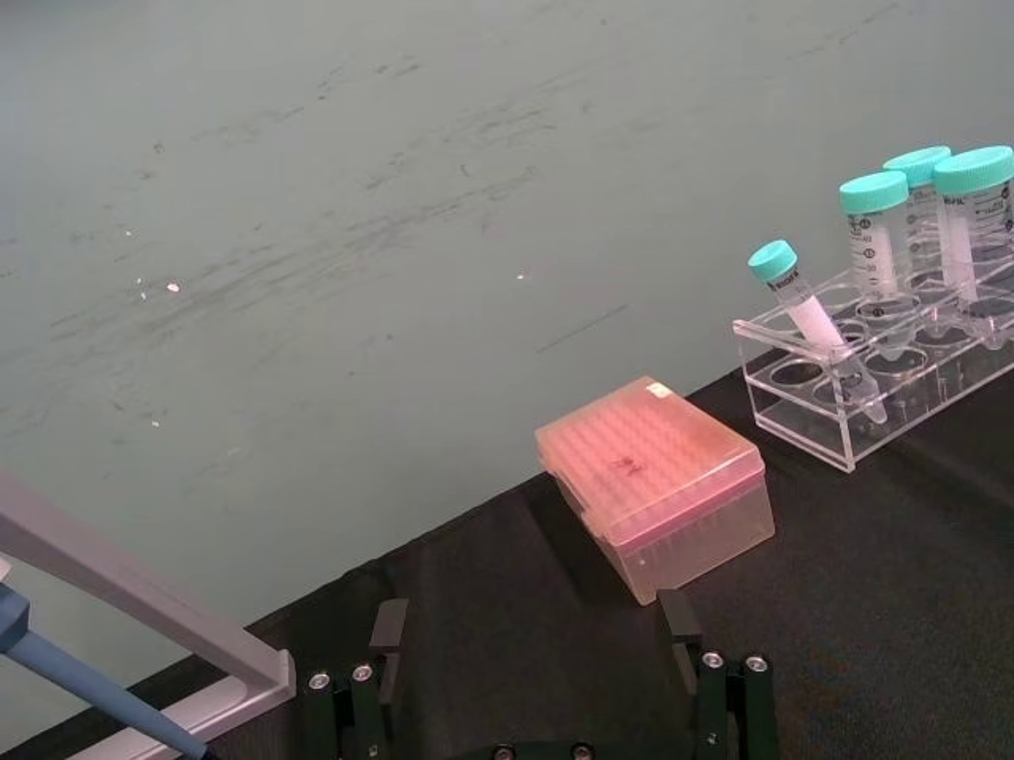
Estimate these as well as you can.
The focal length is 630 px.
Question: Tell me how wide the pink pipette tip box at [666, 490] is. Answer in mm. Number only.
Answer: 89

